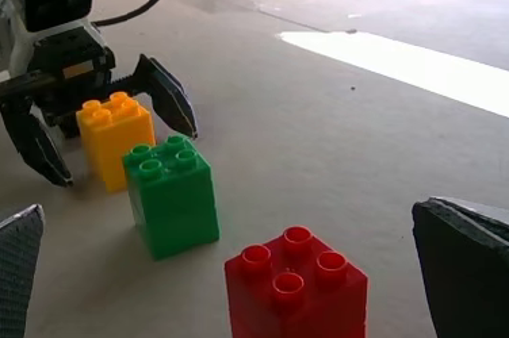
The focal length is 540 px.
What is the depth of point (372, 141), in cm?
28.7
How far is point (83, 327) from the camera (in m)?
0.203
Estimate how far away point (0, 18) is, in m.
0.360
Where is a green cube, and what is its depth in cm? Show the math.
Position in the image: (169, 180)
Endpoints: (159, 145), (187, 247)
Span in the image = sqrt((187 - 159)**2 + (247 - 145)**2) = 106 px
True span ~ 4.6 cm
Depth = focal length * true span / span in the image = 540 * 4.6 / 106 = 23.4 cm
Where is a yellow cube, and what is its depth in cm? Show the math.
Position in the image: (118, 125)
Endpoints: (86, 151), (154, 129)
Span in the image = sqrt((154 - 86)**2 + (151 - 129)**2) = 71 px
True span ~ 3.7 cm
Depth = focal length * true span / span in the image = 540 * 3.7 / 71 = 28.1 cm
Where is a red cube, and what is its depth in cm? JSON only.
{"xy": [295, 294], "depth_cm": 14.7}
